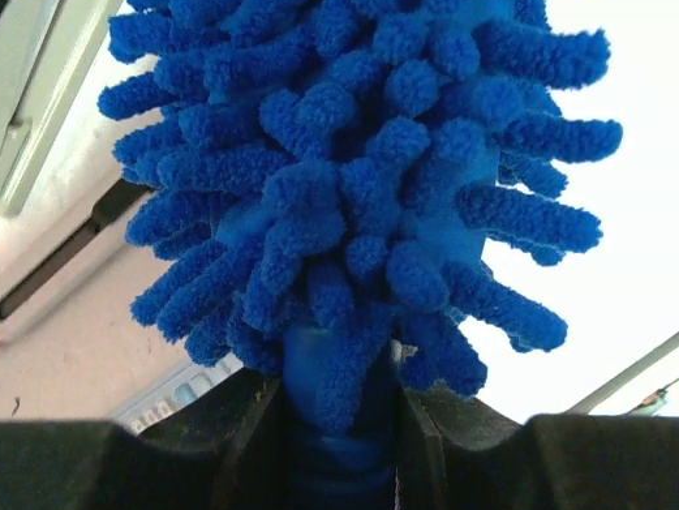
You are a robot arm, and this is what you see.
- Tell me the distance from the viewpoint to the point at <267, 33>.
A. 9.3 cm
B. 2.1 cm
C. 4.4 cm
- A
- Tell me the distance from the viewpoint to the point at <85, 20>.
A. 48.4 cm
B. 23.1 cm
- B
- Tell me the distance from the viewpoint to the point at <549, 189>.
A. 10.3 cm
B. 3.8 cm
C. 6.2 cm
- A
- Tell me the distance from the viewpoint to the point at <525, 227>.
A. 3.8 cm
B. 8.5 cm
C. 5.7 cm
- B
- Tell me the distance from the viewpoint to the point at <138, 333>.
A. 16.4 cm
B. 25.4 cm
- B
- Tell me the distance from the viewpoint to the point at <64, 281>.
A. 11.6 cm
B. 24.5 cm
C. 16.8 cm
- B
